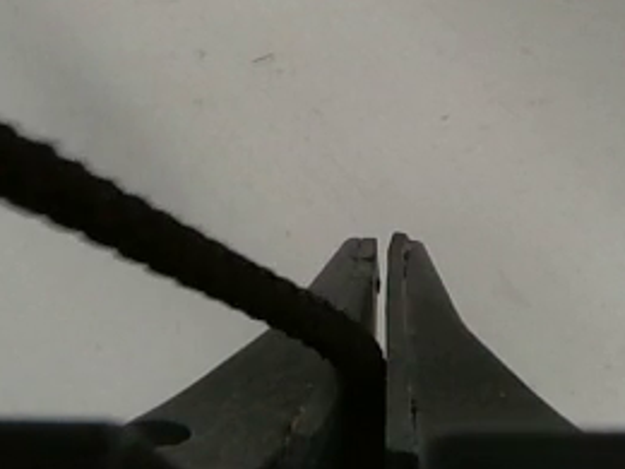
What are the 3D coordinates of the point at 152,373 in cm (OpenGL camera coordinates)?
(-3.8, -3.4, -23.9)

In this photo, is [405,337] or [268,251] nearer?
[405,337]

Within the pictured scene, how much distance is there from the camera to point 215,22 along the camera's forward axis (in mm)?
293

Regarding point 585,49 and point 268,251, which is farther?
point 585,49

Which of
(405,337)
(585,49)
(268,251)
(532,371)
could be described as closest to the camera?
(405,337)

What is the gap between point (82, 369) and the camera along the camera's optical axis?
0.791 feet

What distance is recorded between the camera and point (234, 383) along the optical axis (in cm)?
9.1

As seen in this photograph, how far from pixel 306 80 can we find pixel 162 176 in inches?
1.99

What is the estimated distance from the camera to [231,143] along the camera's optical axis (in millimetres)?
270

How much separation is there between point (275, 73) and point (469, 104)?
0.193ft

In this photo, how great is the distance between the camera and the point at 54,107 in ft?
0.928

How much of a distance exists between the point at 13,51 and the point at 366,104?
0.111 metres

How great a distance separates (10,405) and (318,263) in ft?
0.267

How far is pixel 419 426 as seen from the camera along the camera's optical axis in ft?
0.253

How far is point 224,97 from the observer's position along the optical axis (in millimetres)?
278

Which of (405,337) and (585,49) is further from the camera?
(585,49)

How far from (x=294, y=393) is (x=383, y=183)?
174 millimetres

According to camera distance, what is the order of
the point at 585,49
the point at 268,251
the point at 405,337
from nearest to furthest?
the point at 405,337, the point at 268,251, the point at 585,49

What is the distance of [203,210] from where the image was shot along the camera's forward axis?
0.854ft

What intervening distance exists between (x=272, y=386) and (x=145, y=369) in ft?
0.509

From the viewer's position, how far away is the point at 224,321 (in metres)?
0.243

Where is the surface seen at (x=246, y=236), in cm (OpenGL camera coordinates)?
(-1.7, 0.0, -25.5)

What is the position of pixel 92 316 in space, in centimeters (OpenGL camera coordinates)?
(-5.5, -2.0, -24.8)
